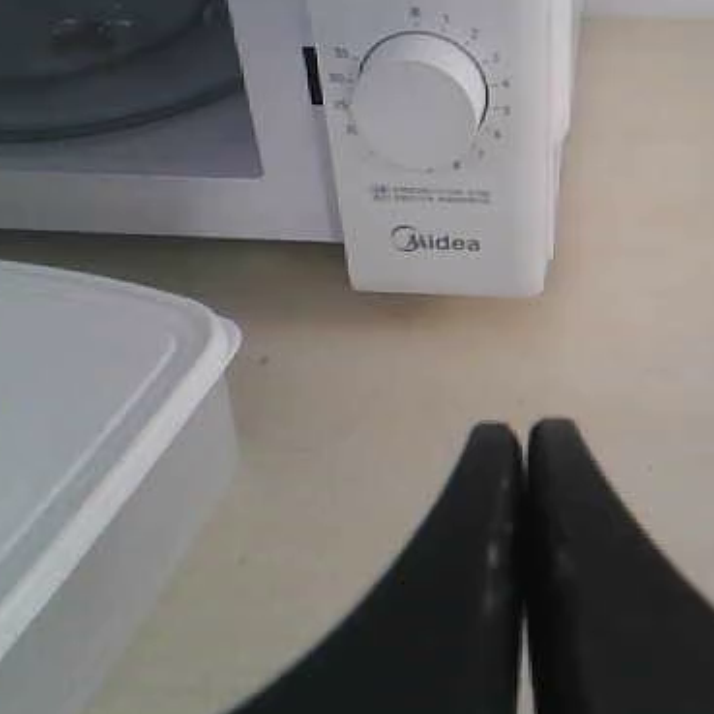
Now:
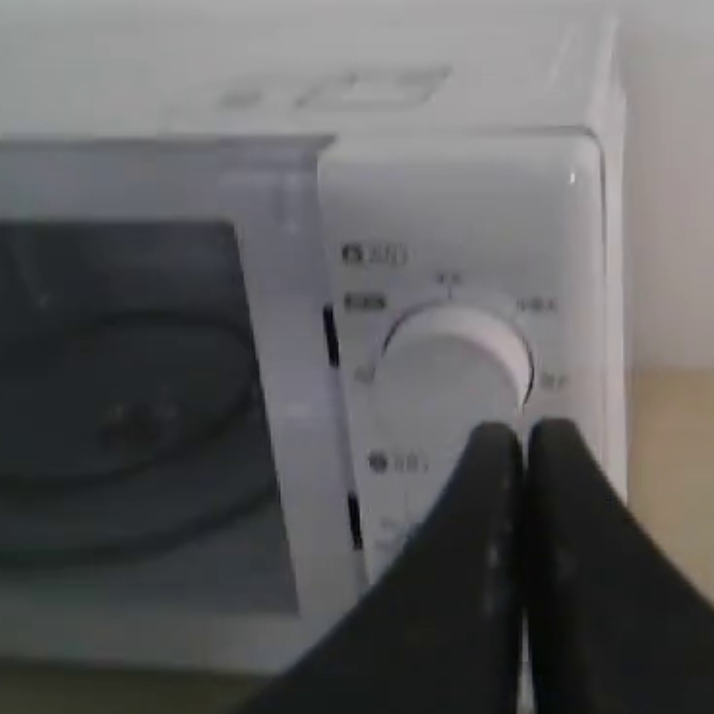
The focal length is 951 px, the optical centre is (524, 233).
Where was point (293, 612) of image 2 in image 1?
[255, 174]
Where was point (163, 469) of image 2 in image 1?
[120, 70]
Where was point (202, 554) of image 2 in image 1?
[165, 134]
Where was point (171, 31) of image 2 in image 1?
out of view
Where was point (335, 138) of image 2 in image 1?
out of view
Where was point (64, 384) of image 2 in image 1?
[11, 4]
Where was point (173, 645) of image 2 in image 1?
[144, 209]
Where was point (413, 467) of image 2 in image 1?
out of view
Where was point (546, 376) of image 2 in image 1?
out of view
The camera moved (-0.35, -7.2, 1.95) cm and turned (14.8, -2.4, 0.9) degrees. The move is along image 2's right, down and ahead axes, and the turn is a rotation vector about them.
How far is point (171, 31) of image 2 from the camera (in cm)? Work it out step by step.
Match in image 1: out of view, so can't triangulate
Estimated depth ≈ 55.8 cm
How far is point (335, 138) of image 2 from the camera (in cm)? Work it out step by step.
Match in image 1: out of view, so can't triangulate
Estimated depth ≈ 29.9 cm
